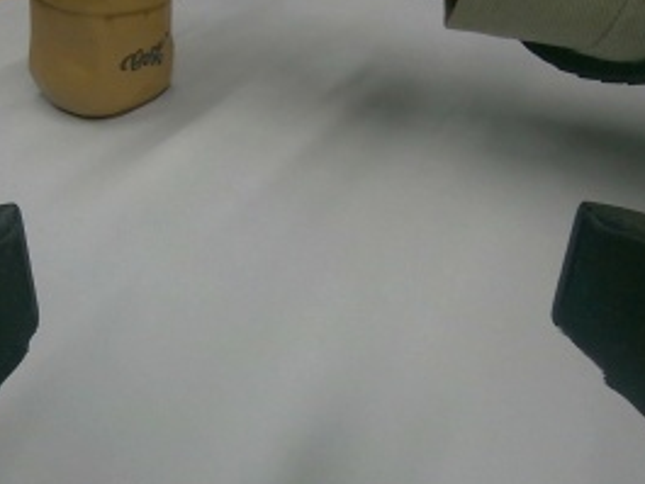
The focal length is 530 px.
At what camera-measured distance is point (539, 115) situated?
1.296ft

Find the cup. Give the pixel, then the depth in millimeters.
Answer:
(101, 57), 267 millimeters

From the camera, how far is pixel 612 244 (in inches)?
3.18

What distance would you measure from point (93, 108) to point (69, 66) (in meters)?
0.03

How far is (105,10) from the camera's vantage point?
0.25 m

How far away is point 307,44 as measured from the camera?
0.42 meters

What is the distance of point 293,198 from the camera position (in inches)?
10.90

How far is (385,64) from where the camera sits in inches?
16.39

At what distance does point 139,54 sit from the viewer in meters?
0.28

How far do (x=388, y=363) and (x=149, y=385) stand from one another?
92mm

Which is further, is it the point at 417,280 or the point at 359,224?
the point at 359,224

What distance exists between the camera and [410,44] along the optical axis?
449 mm

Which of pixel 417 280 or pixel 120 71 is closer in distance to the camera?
pixel 417 280

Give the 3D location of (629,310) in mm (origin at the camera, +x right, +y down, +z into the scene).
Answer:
(43, 10, 79)

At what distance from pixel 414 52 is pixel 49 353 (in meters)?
0.37

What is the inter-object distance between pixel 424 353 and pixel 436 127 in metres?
0.19

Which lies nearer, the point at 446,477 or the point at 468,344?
the point at 446,477

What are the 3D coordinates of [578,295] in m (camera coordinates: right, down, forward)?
(0.039, 0.008, 0.087)
